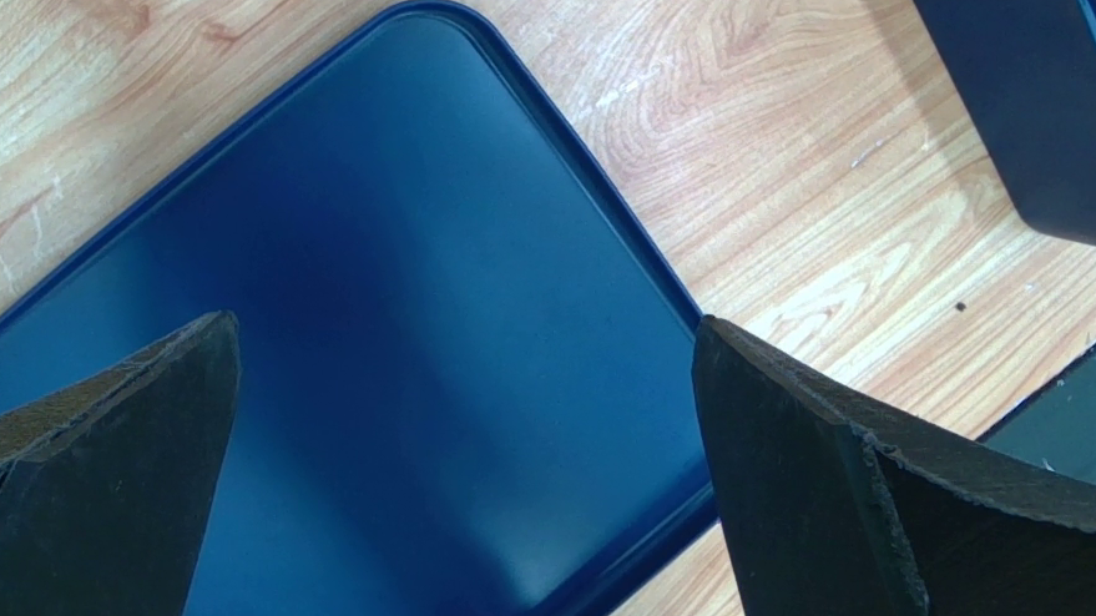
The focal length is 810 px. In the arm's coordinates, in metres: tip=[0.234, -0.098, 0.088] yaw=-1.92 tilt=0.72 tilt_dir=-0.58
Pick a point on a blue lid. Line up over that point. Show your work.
Blue lid: at (460, 496)
Going straight down, the gripper lands at: (410, 256)
Offset right in the image ≈ 0.016 m
Offset up in the image ≈ -0.076 m
Image right, in the arm's axes = (cos(yaw), sin(yaw)) = (cos(-1.92), sin(-1.92)) = (-0.342, -0.940)
Image up, in the arm's axes = (-sin(yaw), cos(yaw)) = (0.940, -0.342)
Move = offset right × image right + offset up × image up = 0.016 × (-0.342, -0.940) + (-0.076) × (0.940, -0.342) = (-0.077, 0.011) m
Goal = tip + move = (0.234, -0.098) + (-0.077, 0.011) = (0.157, -0.087) m
Length of the move = √((-0.077)² + 0.011²) = 0.078 m
Lined up before the move (within 0.02 m)? 0.078 ≥ 0.02, so no
